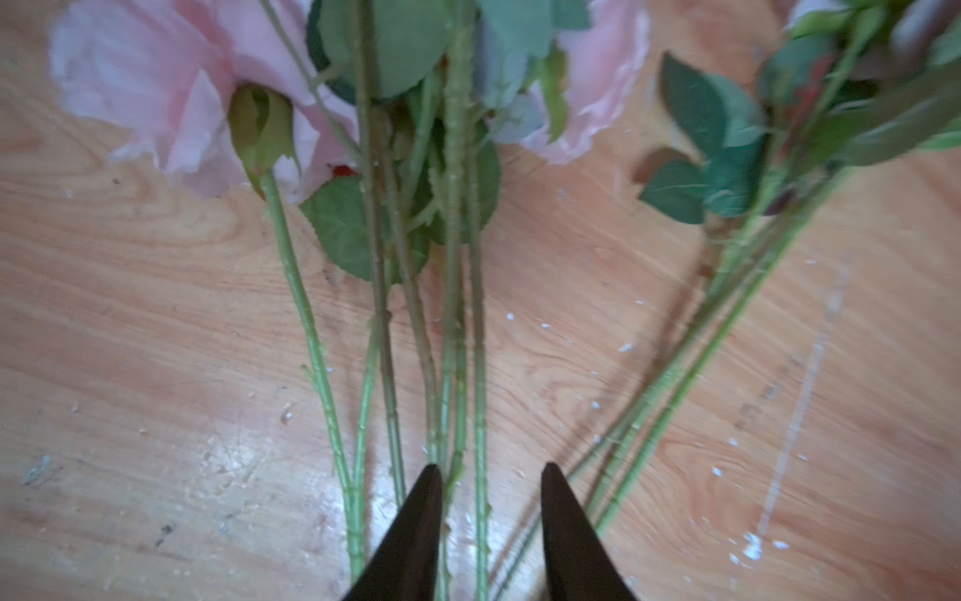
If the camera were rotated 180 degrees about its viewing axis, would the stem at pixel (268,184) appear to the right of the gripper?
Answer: Yes.
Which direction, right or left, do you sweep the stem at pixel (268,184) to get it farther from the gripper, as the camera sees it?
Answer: Left.
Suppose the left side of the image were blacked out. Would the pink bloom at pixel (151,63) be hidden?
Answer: Yes.
